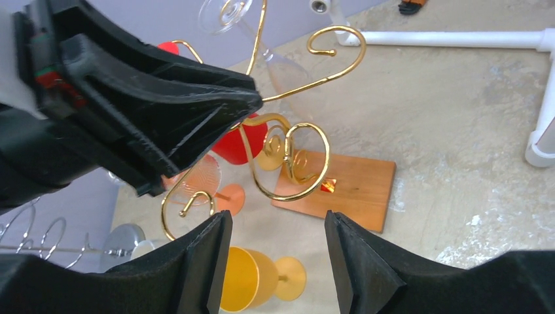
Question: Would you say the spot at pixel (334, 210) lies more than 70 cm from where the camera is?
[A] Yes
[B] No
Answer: [B]

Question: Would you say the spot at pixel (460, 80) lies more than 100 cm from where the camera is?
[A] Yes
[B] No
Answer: [B]

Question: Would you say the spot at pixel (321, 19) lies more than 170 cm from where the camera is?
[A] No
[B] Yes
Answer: [A]

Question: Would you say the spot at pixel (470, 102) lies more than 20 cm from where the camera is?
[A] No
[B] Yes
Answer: [B]

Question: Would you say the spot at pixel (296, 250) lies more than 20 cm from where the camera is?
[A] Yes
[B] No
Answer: [A]

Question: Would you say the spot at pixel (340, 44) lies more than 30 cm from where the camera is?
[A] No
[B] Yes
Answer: [B]

